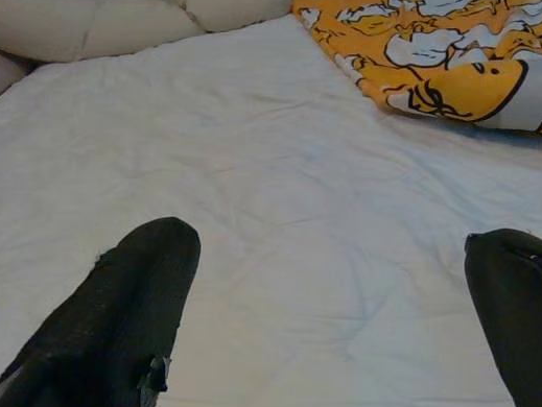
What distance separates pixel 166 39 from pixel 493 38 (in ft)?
2.375

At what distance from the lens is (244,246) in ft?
1.324

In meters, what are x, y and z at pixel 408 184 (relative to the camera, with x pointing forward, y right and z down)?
(0.430, 0.142, -0.019)

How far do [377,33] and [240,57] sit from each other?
27.2 cm

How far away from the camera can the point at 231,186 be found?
19.43 inches

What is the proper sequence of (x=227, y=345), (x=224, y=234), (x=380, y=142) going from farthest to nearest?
(x=380, y=142)
(x=224, y=234)
(x=227, y=345)

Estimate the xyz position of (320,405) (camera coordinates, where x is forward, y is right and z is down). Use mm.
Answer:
(268, 32, 130)

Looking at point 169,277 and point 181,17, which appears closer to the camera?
point 169,277

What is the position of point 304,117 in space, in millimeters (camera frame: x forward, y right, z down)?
(599, 47, -120)

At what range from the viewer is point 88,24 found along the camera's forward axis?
1027 millimetres

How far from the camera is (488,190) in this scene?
399mm

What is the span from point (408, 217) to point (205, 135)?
336mm

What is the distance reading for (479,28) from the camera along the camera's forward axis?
2.361ft

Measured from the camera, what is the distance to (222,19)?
105.0 cm

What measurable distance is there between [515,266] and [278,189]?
1.295 ft

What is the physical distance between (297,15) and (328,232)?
794 mm

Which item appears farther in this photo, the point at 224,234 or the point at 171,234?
the point at 224,234

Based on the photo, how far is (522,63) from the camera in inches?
16.96

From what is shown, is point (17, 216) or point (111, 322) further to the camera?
point (17, 216)

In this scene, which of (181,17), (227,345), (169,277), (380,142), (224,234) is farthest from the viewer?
(181,17)

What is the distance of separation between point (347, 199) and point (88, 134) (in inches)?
18.34

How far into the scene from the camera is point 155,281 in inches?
3.02

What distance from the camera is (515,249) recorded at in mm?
81
